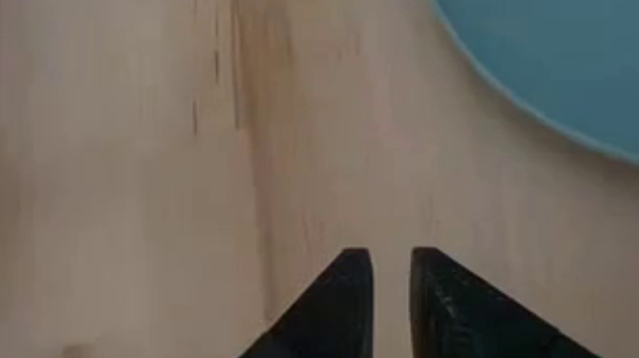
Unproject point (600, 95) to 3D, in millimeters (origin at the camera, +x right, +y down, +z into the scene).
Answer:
(83, -25, 197)

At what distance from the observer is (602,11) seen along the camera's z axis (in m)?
0.203

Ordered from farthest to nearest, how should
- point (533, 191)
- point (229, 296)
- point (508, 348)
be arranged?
point (229, 296), point (533, 191), point (508, 348)

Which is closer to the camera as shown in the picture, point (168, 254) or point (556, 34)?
point (556, 34)

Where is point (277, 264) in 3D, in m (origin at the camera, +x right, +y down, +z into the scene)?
(-0.013, 0.028, 0.222)

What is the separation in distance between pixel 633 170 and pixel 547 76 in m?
0.037

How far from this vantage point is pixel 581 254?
19.2 centimetres

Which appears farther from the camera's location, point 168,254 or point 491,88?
point 168,254

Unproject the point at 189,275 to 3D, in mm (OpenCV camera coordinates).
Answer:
(-44, 32, 231)

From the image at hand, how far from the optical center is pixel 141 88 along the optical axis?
25.5cm

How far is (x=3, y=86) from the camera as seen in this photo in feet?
0.915

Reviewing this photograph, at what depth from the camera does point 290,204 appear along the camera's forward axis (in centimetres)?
22.5

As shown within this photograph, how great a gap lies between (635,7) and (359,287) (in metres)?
0.158

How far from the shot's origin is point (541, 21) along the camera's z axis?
0.685ft

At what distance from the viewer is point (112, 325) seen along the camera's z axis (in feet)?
0.777

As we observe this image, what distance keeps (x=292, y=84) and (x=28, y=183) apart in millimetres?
112

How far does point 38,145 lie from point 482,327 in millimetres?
230

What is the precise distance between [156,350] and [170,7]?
0.415 feet

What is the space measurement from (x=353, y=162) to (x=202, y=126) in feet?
0.192

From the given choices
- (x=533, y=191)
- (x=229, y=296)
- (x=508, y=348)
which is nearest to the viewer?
(x=508, y=348)

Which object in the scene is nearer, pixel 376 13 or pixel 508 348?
pixel 508 348

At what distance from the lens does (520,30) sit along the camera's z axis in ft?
0.689

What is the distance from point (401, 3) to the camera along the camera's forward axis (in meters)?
0.228
